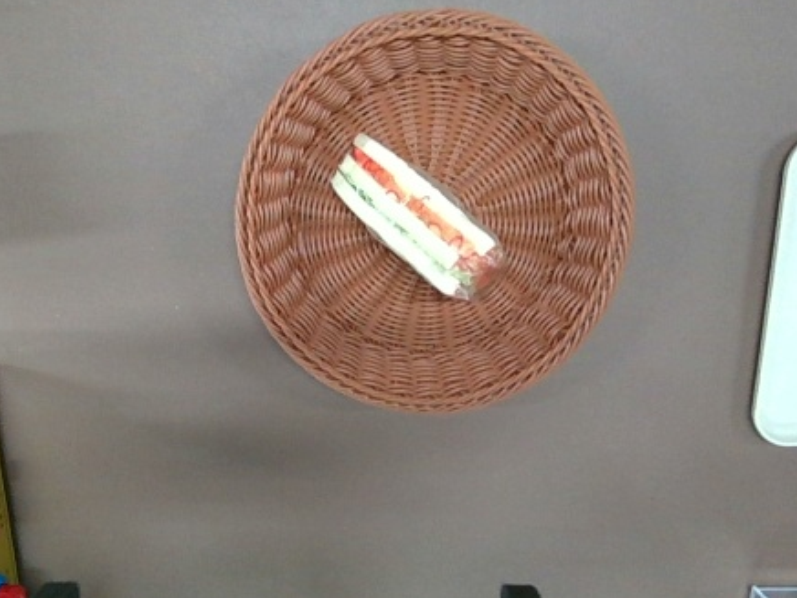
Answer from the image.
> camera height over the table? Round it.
The camera is at 59 cm.
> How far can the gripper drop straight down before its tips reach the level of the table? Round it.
The drop is 45 cm.
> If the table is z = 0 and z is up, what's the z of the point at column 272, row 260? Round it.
It's 3 cm up.
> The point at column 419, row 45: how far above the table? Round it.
Its height is 5 cm.
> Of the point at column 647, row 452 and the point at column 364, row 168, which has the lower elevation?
The point at column 647, row 452 is lower.
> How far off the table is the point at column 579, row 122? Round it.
It's 4 cm up.
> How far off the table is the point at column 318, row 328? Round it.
Its height is 3 cm.
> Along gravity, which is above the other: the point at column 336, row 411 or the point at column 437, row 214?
The point at column 437, row 214 is higher.
